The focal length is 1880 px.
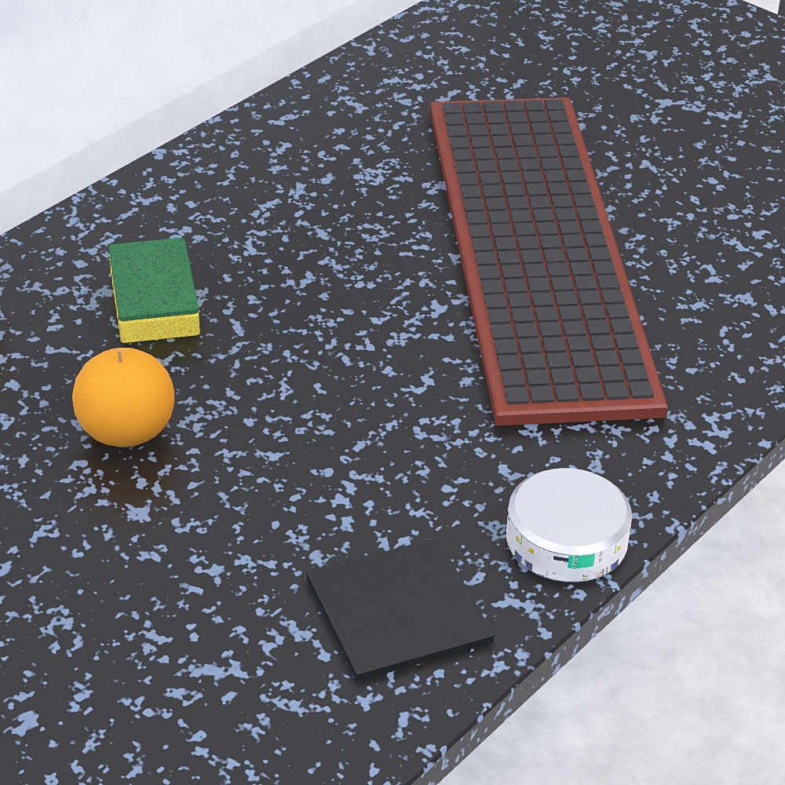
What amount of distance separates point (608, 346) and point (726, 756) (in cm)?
90.9

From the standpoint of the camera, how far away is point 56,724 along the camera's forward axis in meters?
1.187

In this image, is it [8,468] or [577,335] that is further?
[577,335]

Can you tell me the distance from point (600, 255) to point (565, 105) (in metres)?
0.233

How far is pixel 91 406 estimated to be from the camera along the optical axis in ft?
4.404

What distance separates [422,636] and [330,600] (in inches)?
2.70

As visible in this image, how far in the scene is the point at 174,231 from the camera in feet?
5.204

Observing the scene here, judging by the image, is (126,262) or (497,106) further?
(497,106)

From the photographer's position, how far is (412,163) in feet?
5.488

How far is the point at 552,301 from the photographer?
4.919ft

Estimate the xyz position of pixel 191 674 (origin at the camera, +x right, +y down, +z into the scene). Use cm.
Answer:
(-13.0, 18.3, 122.0)

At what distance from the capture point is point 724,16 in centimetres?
188.5

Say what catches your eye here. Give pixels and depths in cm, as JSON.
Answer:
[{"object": "can", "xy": [568, 524], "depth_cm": 128.4}]

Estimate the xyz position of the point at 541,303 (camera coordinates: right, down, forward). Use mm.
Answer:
(118, -71, 1497)

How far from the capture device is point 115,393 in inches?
52.65

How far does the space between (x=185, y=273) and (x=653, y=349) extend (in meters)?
0.375

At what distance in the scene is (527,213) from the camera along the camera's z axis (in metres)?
1.590

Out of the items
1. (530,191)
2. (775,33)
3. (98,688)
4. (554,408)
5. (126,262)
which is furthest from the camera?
(775,33)
